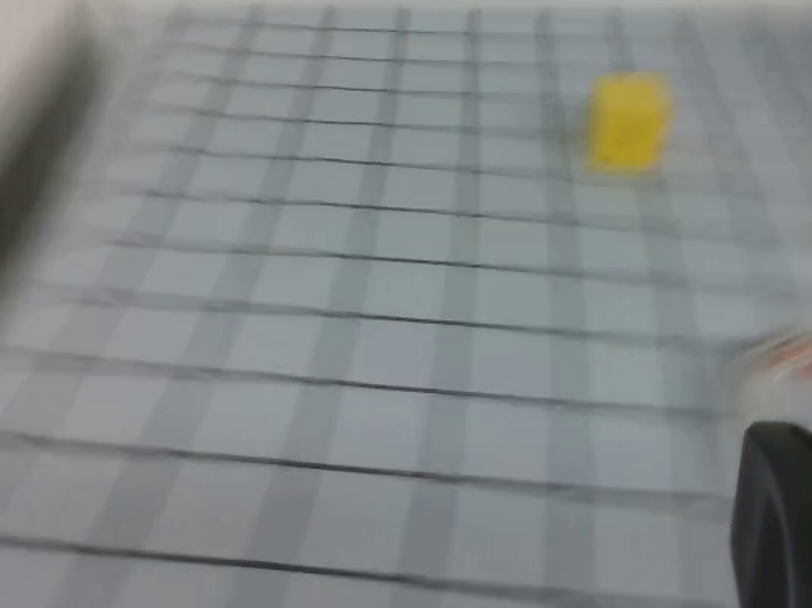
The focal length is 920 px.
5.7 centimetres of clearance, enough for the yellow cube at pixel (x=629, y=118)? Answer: Yep
